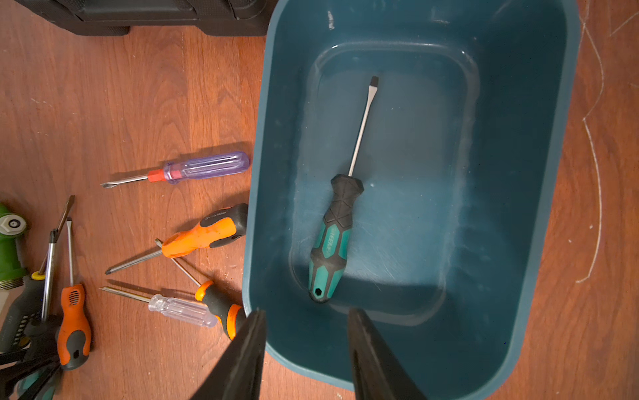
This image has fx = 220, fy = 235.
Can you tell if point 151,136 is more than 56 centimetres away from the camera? no
